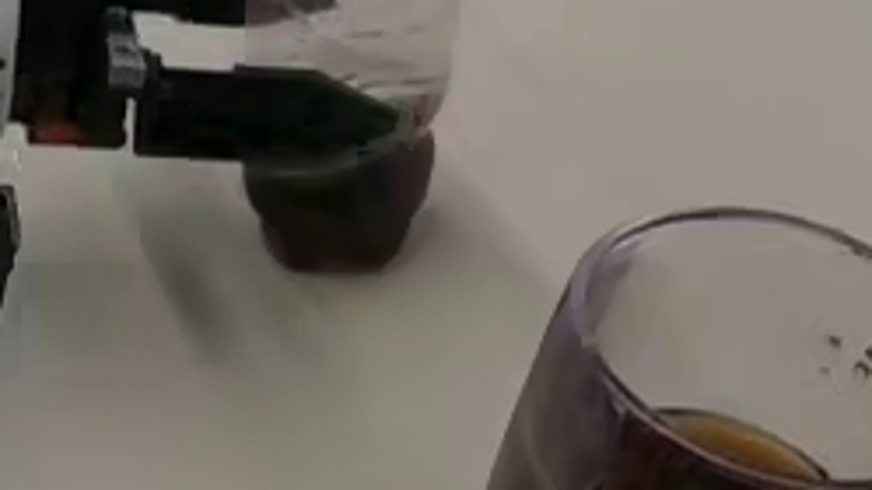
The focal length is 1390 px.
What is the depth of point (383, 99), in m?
0.41
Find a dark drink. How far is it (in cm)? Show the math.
Position in the image: (330, 215)
Endpoints: (263, 224), (425, 197)
Span in pixels = sqrt((425 - 263)^2 + (224 - 197)^2) = 164 px
True span: about 5.2 cm
Depth = focal length * true span / span in pixels = 1390 * 5.2 / 164 = 44.1 cm
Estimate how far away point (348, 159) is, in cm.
40.7
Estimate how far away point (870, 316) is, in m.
0.20
